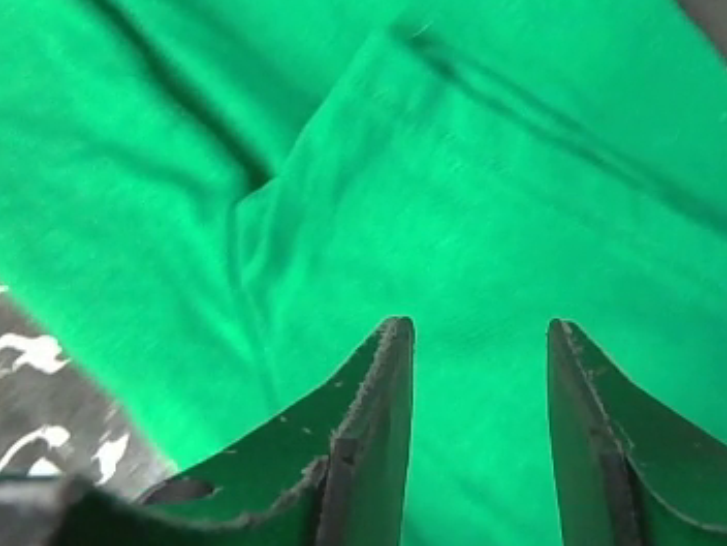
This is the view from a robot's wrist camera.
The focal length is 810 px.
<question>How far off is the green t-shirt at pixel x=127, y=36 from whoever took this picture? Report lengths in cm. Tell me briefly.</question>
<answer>Looks like 26 cm.</answer>
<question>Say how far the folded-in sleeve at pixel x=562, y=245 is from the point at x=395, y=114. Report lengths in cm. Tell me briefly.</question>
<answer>Approximately 6 cm.</answer>
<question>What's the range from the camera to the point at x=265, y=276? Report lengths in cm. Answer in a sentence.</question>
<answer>It's about 26 cm away.</answer>
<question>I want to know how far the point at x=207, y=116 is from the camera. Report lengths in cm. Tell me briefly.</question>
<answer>Looks like 26 cm.</answer>
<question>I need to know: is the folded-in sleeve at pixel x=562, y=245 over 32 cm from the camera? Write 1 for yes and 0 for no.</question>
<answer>0</answer>
